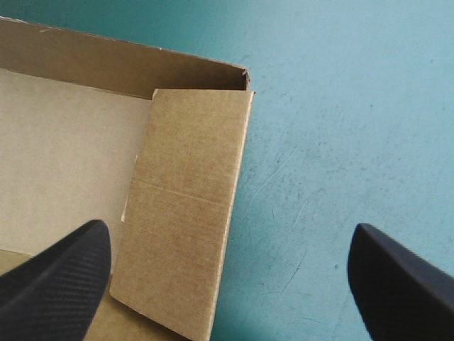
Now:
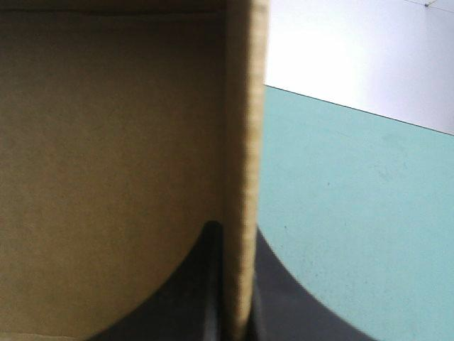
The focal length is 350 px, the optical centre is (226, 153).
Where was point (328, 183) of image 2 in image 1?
[426, 53]
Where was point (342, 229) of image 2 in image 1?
[433, 108]
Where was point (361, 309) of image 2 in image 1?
[437, 194]
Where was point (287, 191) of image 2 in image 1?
[373, 60]
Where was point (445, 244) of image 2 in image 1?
out of view
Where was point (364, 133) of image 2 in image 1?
out of view
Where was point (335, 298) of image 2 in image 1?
[409, 180]
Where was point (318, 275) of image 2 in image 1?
[394, 156]
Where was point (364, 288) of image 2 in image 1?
[445, 174]
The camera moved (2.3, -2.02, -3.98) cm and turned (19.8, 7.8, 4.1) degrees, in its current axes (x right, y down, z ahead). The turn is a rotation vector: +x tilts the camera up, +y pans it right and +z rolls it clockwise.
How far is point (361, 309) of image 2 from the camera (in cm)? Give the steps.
In image 1: (437, 194)
Lens distortion: small
Corrected for the turn = (437, 194) rotated by (-19.8, -7.8, -4.1) degrees = (400, 304)
Parallax in x = 400 - 361 = 39 px
Pixels from centre = 400 - 226 = 174 px
Depth = (focal length * move right - pixels from centre * move ahead) / parallax = (350 * 2.3 - 174 * (-3.98)) / 39 = (805 - (-692.52)) / 39 = 1497.52 / 39 = 38.4 cm
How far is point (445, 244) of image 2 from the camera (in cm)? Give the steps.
In image 1: out of view, so can't triangulate
Depth ~ 44.2 cm
